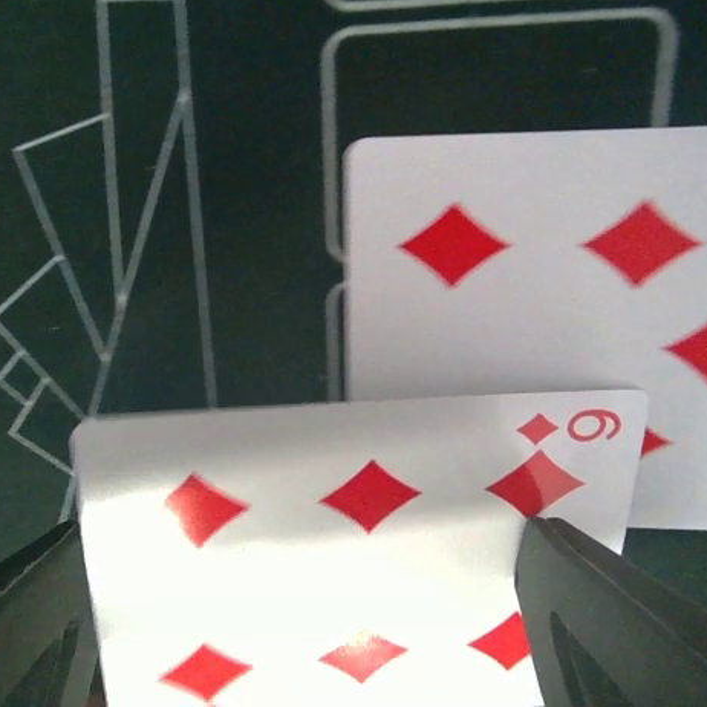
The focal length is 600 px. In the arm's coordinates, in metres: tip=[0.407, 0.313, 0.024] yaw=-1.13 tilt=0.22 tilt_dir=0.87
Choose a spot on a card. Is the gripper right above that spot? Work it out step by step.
Card: pixel (289, 554)
Where the gripper would land: (312, 550)
Gap right in the image: about -0.003 m
Gap up in the image: about 0.001 m
Image right, in the arm's axes = (cos(yaw), sin(yaw)) = (cos(-1.13), sin(-1.13)) = (0.427, -0.904)
Image up, in the arm's axes = (-sin(yaw), cos(yaw)) = (0.904, 0.427)
Move = gap right * image right + gap up * image up = -0.003 * (0.427, -0.904) + 0.001 * (0.904, 0.427) = (0.000, 0.003) m
Target = tip + move = (0.407, 0.313) + (0.000, 0.003) = (0.407, 0.316) m
Distance to move = sqrt(0.000^2 + 0.003^2) = 0.003 m
Lined up (within 0.02 m)? 0.003 < 0.02, so yes
